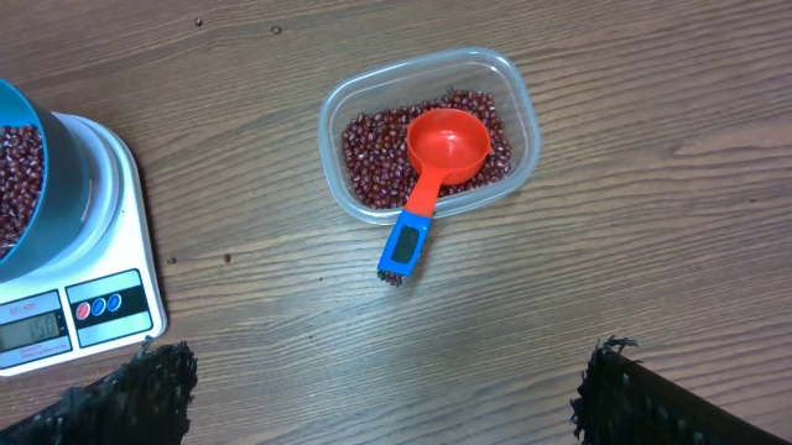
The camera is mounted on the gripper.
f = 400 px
### What is the separation between the fingertips and the orange-red scoop near column 448, row 146? In inches, please. Number only.
10.4

